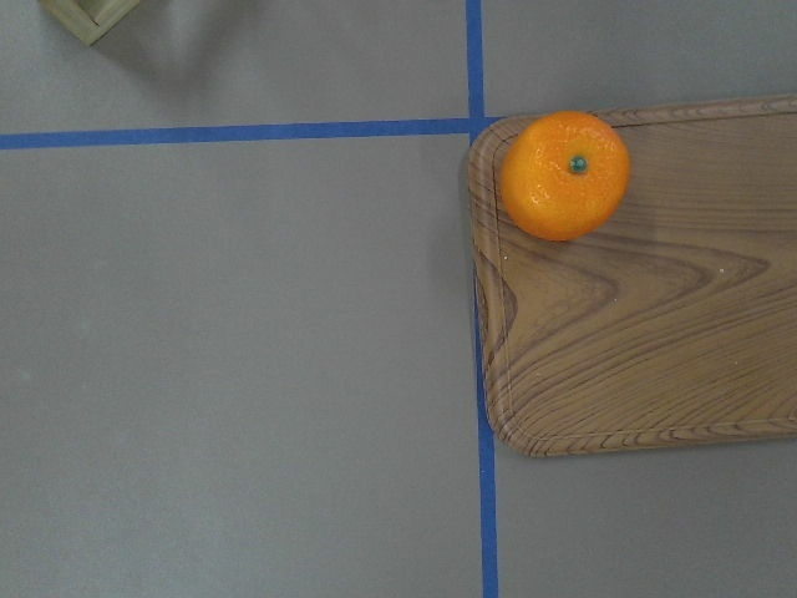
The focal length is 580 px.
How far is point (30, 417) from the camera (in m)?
0.386
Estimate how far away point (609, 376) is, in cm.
36.7
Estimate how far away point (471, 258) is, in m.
0.381
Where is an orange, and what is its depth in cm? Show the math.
Position in the image: (563, 175)
Endpoints: (515, 225), (612, 128)
Apparent span = sqrt((612 - 515)^2 + (225 - 128)^2) = 137 px
True span ≈ 7.4 cm
Depth = focal length * true span / apparent span = 580 * 7.4 / 137 = 31.3 cm
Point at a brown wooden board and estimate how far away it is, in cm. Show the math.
Position in the image: (648, 338)
Endpoints: (630, 111), (655, 447)
Apparent span = sqrt((655 - 630)^2 + (447 - 111)^2) = 337 px
True span ≈ 21.3 cm
Depth = focal length * true span / apparent span = 580 * 21.3 / 337 = 36.7 cm
